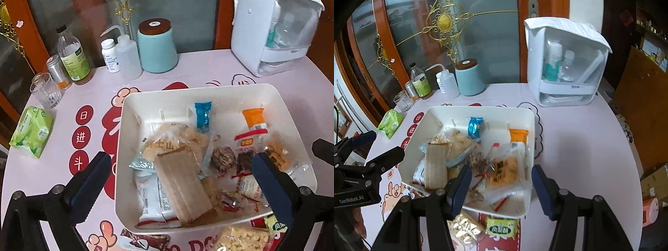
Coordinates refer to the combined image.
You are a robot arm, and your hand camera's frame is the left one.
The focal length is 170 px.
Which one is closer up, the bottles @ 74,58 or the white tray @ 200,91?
The white tray
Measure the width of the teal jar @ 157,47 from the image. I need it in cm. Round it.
Approximately 10 cm
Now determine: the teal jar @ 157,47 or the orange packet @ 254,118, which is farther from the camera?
The teal jar
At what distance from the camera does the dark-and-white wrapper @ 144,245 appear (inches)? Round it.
Approximately 8 in
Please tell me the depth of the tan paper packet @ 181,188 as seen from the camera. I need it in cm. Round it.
Approximately 22 cm
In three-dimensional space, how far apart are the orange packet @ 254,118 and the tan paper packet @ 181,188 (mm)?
Approximately 224 mm
